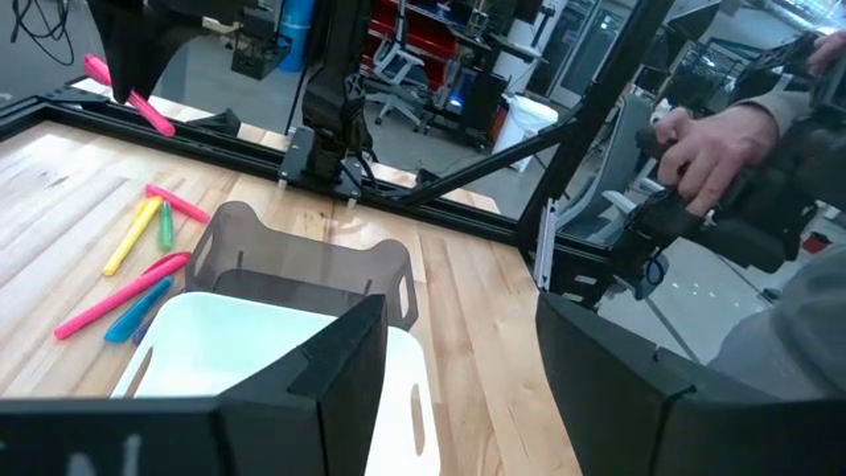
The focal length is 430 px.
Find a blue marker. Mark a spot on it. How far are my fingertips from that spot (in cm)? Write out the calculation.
Where the fingertips would meet: pixel (465, 317), depth ≈ 11.0 cm
Blue marker: pixel (127, 323), depth ≈ 35.7 cm
Ahead = object depth - fingertip depth = 35.7 - 11.0 = 24.7 cm
Right of the fingertips ≈ -26.2 cm
Down from the fingertips ≈ 4.9 cm
Total distance = sqrt(ahead^2 + right^2 + down^2) = sqrt(24.7^2 + (-26.2)^2 + 4.9^2) = 36.3 cm
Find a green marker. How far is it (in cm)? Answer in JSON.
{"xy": [165, 232], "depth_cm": 46.7}
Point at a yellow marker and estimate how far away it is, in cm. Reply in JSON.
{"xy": [151, 204], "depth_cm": 49.0}
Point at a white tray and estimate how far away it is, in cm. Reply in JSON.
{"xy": [218, 336], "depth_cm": 33.6}
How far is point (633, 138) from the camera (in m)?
1.83
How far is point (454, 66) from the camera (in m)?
3.62
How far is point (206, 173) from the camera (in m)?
0.60
